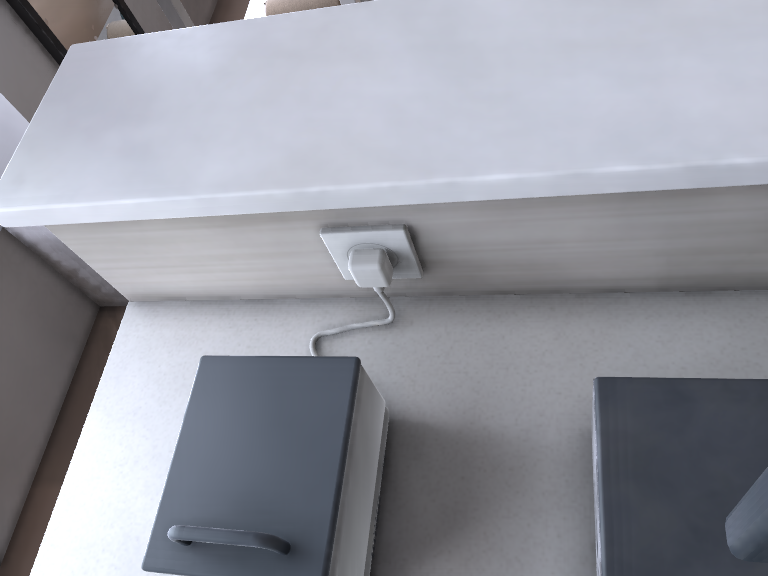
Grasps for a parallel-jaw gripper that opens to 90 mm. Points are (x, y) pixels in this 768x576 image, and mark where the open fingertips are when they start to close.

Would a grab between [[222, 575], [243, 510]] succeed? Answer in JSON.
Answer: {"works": true}

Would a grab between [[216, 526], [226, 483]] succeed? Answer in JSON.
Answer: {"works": false, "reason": "finger_hits_object"}

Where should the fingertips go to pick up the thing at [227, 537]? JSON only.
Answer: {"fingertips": [[228, 565], [238, 519]]}

